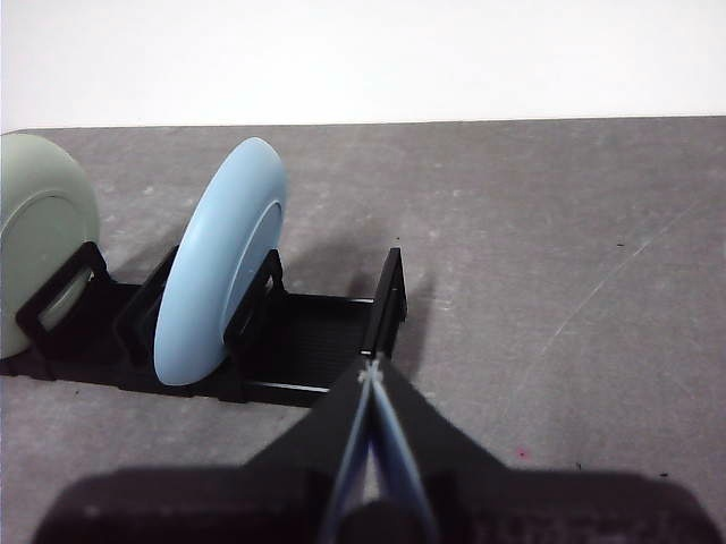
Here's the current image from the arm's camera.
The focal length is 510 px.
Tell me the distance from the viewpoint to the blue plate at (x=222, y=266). I'd estimate 32.3 cm.
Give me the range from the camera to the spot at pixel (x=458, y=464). Around 8.0 cm.
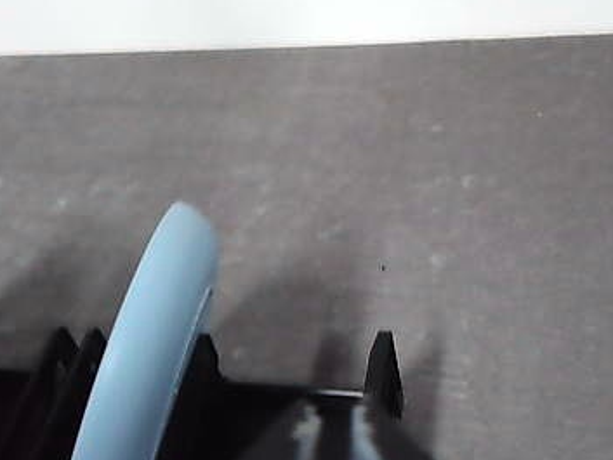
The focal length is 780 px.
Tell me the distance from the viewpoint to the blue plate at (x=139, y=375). I'd estimate 32.8 cm.
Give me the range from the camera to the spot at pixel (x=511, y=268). Around 55.6 cm.
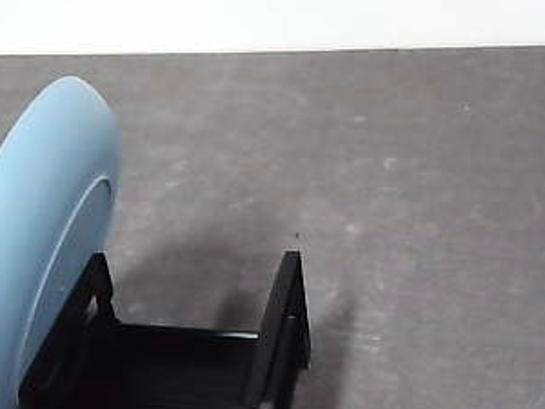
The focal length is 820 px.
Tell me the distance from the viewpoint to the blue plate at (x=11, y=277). I'd estimate 31.6 cm.
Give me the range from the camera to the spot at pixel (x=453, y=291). Around 50.8 cm.
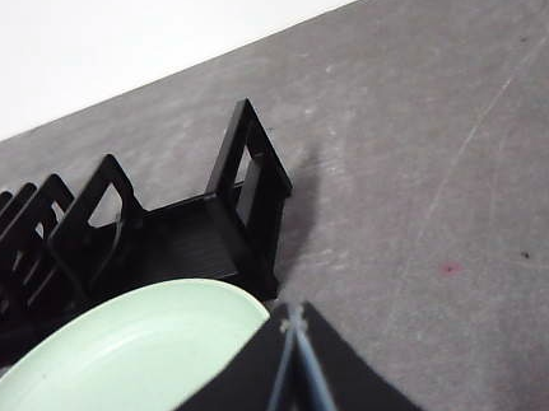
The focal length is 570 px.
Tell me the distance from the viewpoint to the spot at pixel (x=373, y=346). I'd estimate 27.9 cm.
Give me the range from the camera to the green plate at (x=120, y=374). Around 31.4 cm.
